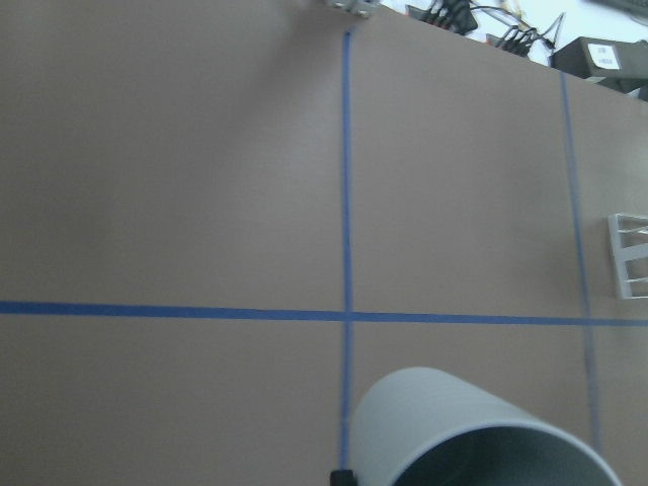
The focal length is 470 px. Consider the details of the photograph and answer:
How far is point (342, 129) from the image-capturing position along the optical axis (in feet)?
1.919

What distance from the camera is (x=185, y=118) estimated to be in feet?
1.539

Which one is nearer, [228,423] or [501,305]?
[228,423]

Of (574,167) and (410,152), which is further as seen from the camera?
(574,167)

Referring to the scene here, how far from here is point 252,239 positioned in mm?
487

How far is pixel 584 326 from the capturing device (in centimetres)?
81.7

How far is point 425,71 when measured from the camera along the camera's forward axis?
69.7cm

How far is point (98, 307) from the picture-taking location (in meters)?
0.393

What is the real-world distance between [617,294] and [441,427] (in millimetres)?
888

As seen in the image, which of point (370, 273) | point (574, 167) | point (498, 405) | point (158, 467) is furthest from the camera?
point (574, 167)

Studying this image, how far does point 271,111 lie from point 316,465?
382mm

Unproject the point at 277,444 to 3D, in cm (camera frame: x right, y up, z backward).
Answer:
(-4.6, -19.5, -46.2)

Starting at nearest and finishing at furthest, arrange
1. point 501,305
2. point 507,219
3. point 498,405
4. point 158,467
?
point 498,405, point 158,467, point 501,305, point 507,219

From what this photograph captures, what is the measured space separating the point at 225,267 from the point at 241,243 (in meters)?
0.031

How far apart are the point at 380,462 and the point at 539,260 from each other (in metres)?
0.700

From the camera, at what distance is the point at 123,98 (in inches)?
17.21

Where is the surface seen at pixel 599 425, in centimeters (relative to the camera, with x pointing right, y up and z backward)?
(47.0, -30.7, -80.0)

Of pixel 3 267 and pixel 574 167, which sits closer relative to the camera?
pixel 3 267

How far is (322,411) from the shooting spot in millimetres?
497

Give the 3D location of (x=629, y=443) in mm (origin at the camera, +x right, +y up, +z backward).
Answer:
(543, -353, -833)

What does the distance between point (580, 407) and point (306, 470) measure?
53.8cm

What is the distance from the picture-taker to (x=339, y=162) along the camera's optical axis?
22.56 inches

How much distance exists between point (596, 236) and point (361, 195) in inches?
21.57
